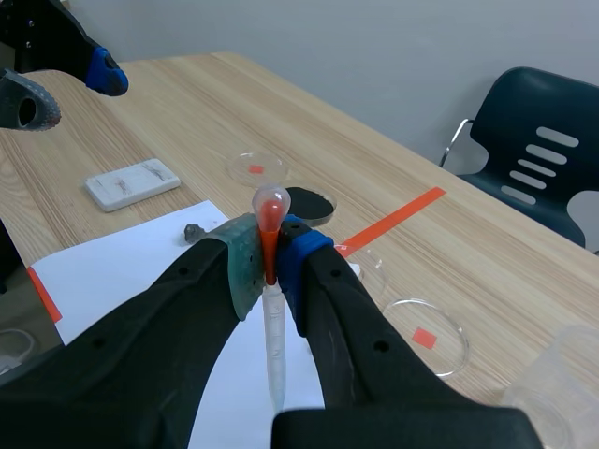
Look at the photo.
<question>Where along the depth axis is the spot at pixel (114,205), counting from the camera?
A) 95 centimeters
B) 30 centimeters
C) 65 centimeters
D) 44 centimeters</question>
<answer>D</answer>
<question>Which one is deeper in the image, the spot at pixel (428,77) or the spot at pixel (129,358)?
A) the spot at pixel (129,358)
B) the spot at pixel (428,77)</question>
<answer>B</answer>
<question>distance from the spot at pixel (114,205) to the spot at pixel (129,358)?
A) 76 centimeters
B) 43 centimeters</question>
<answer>B</answer>
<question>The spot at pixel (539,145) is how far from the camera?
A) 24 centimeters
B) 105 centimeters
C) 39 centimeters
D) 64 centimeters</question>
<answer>B</answer>
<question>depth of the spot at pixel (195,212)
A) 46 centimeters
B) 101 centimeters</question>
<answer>A</answer>
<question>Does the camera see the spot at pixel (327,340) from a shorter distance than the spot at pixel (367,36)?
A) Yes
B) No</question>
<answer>A</answer>
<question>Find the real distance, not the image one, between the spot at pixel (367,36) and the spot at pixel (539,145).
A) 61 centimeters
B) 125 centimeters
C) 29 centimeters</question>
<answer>A</answer>
